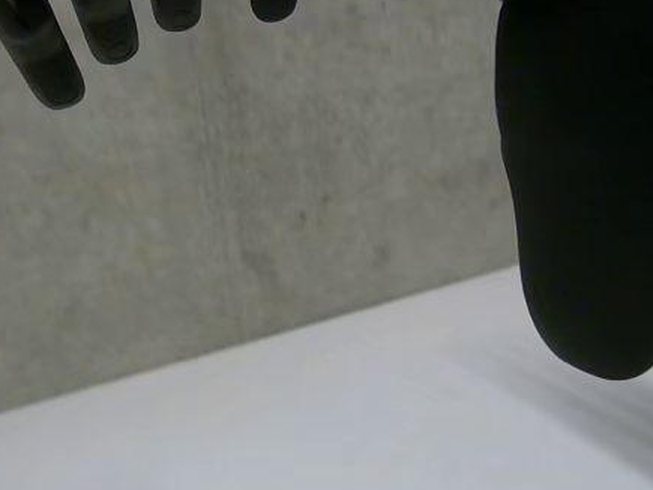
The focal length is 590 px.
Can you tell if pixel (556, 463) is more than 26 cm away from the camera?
Yes.
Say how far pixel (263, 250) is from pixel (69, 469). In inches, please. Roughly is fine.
About 13 in.
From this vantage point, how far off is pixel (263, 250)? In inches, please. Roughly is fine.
About 30 in.
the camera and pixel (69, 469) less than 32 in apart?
Yes.
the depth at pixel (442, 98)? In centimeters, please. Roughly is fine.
About 83 cm.
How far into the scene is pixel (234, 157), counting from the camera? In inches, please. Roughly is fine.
About 28 in.
